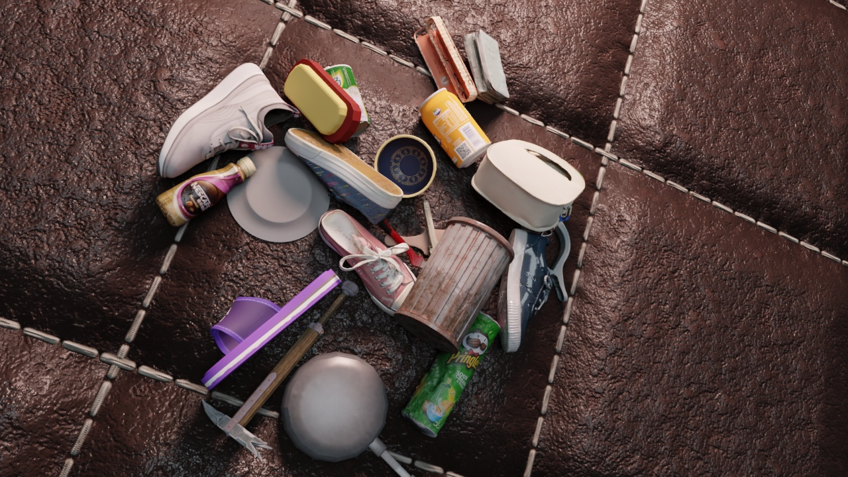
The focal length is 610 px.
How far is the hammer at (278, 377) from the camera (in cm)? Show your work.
Edge pixels: (206, 415), (357, 288)
True span across the view: about 32.3 cm
Apparent span = sqrt((357 - 206)^2 + (415 - 288)^2) = 197 px
Distance from the camera = focal length * true span / apparent span = 610 * 32.3 / 197 = 100.0 cm
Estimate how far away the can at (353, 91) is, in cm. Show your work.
Edge pixels: (336, 64), (363, 132)
True span across the view: about 13.5 cm
Apparent span = sqrt((363 - 336)^2 + (132 - 64)^2) = 73 px
Distance from the camera = focal length * true span / apparent span = 610 * 13.5 / 73 = 112.8 cm
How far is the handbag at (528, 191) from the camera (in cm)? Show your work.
Edge pixels: (483, 157), (571, 210)
True span across the view: about 19.4 cm
Apparent span = sqrt((571 - 483)^2 + (210 - 157)^2) = 103 px
Distance from the camera = focal length * true span / apparent span = 610 * 19.4 / 103 = 114.9 cm
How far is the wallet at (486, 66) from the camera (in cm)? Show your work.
Edge pixels: (477, 30), (497, 103)
True span across the view: about 14.9 cm
Apparent span = sqrt((497 - 477)^2 + (103 - 30)^2) = 76 px
Distance from the camera = focal length * true span / apparent span = 610 * 14.9 / 76 = 119.6 cm
